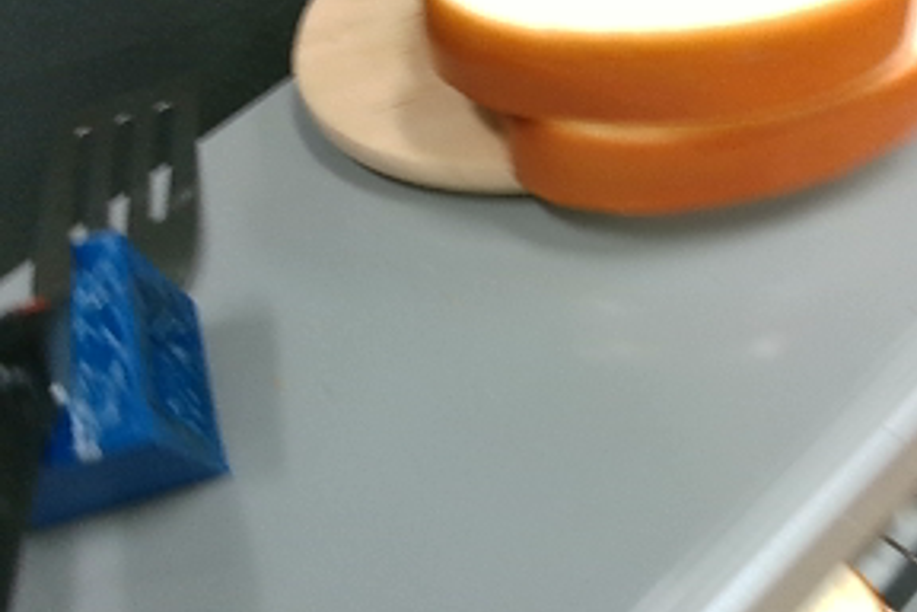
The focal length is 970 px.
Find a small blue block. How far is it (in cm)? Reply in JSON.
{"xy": [135, 435], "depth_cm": 16.4}
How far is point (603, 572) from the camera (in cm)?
18.0
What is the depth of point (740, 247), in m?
0.214
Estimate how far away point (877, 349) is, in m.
0.197
